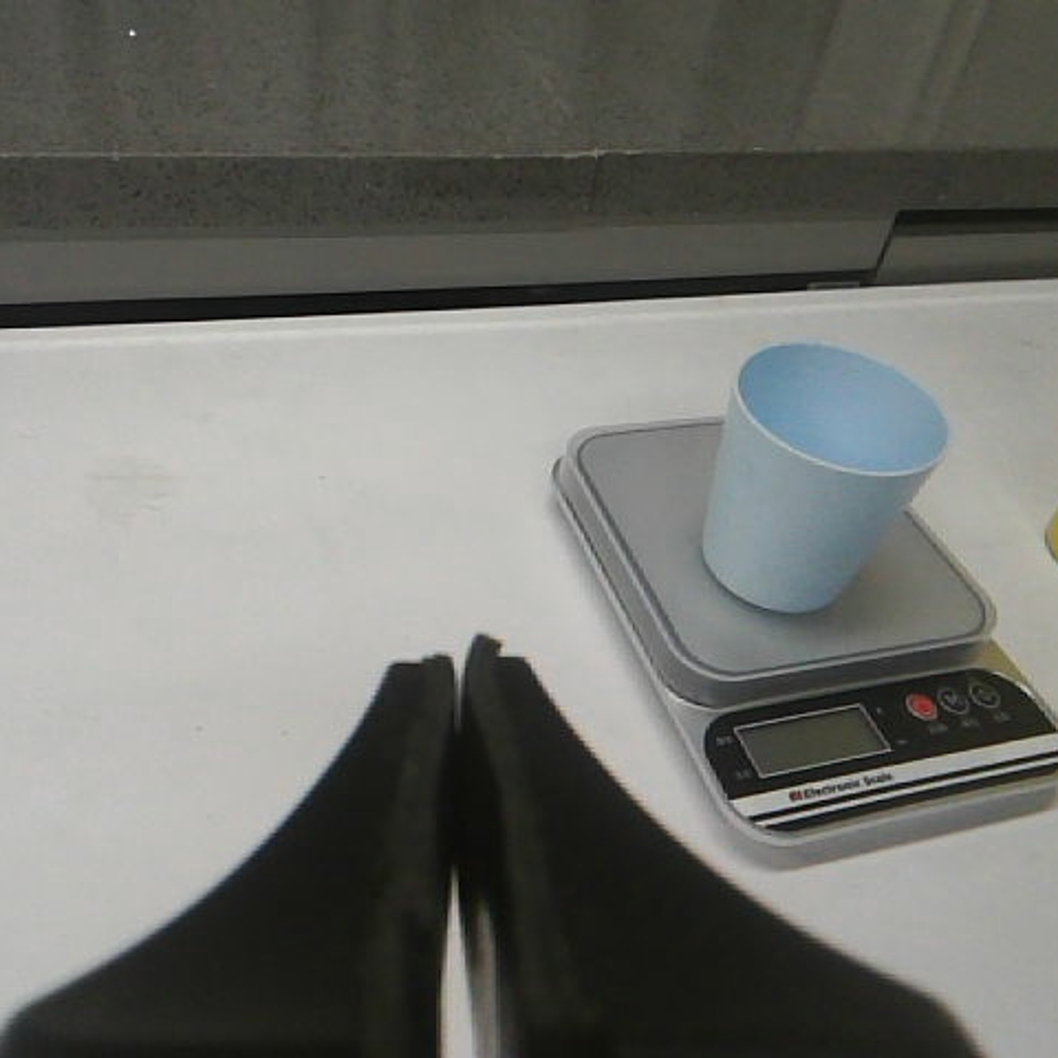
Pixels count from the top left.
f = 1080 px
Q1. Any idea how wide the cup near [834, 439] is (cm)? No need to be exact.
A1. 7 cm

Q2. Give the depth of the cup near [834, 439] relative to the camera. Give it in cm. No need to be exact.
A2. 42 cm

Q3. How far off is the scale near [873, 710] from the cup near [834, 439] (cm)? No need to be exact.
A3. 10 cm

